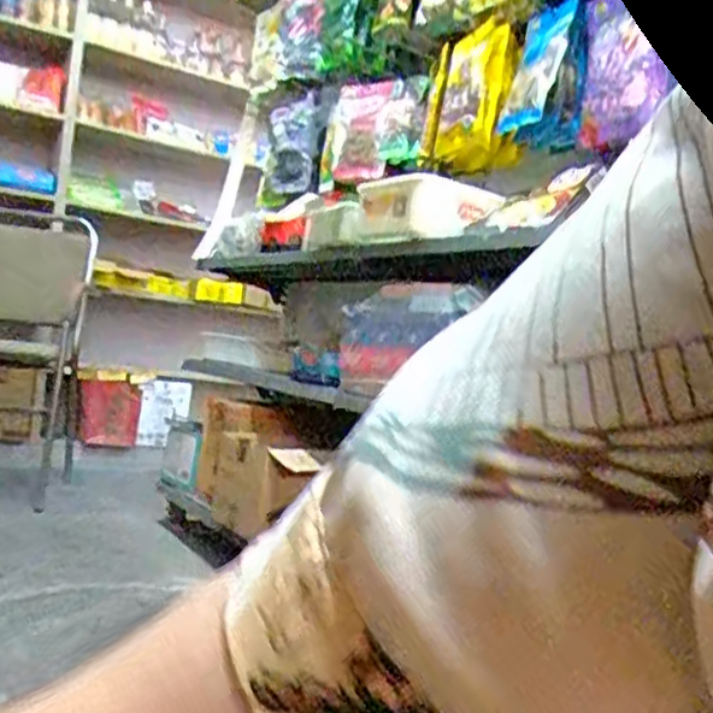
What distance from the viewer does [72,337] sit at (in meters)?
2.661

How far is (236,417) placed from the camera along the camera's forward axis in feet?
6.451

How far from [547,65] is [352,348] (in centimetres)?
61.7

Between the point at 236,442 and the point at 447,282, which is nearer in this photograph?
the point at 447,282

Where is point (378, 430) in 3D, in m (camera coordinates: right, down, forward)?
(0.004, 0.014, 0.150)

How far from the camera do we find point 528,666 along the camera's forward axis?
0.407 feet

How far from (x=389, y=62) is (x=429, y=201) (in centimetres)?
58.1

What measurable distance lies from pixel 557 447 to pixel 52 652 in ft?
4.813

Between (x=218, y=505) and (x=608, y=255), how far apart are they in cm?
176.6

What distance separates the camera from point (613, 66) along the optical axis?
1.355 m

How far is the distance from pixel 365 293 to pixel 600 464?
1448 millimetres

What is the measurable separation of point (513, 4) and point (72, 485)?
207.9 cm

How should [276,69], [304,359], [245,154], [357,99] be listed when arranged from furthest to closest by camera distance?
1. [245,154]
2. [276,69]
3. [357,99]
4. [304,359]

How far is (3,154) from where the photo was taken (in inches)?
96.42

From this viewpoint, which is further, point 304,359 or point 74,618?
point 304,359

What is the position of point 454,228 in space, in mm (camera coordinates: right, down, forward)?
(178, -233, 1477)

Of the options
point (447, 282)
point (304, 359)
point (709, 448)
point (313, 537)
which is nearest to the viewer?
point (709, 448)

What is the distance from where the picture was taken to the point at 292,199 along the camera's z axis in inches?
90.15

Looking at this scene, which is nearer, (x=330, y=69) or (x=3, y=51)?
(x=330, y=69)

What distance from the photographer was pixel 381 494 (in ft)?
0.453

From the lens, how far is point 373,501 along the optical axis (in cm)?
13.7

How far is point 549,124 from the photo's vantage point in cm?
144.0

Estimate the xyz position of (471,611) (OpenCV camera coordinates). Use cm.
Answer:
(1.8, 4.0, 12.7)
